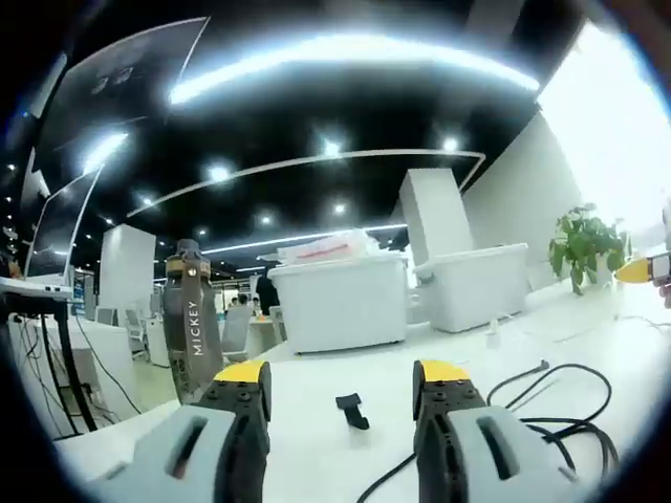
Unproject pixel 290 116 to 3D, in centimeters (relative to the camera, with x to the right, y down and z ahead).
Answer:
(-61.0, -163.2, 218.6)

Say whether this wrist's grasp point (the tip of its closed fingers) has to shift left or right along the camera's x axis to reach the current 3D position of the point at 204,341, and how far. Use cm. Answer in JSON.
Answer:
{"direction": "left", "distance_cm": 12.8}

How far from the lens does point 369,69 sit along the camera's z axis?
161.6 cm

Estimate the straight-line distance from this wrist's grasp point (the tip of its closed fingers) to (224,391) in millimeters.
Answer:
72

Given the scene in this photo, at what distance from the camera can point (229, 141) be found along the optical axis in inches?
92.47

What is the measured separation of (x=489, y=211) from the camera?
320.8 cm

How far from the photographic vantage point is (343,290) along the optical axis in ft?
2.103

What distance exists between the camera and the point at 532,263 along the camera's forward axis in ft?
7.261

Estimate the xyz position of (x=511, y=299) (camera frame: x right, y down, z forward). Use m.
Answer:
(0.574, 0.149, 0.582)

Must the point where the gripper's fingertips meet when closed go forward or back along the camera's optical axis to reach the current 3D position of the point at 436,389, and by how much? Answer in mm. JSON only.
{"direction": "back", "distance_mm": 50}

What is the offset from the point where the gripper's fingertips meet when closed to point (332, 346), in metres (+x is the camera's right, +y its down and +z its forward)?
(-0.027, 0.227, 0.511)

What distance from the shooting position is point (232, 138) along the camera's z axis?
7.592 feet

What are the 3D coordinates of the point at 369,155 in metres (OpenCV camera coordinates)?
(0.371, -1.379, 2.824)

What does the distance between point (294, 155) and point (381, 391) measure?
3.123 meters

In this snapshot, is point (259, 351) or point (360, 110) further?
point (360, 110)

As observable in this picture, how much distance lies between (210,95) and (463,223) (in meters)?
3.638

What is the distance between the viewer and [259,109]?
198.4cm

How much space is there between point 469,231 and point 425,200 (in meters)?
0.787

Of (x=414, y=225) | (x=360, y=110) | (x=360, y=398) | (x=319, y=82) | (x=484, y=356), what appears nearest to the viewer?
(x=360, y=398)

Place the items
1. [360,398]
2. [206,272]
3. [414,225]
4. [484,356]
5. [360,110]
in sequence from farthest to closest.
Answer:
[414,225]
[360,110]
[484,356]
[360,398]
[206,272]

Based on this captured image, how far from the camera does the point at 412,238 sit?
11.078ft

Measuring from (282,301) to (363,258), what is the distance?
0.909ft

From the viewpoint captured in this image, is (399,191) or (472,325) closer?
(472,325)

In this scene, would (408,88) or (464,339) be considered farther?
(408,88)

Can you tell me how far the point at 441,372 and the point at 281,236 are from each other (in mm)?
5315

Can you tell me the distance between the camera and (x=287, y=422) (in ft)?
0.733

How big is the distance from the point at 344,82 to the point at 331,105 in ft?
1.160
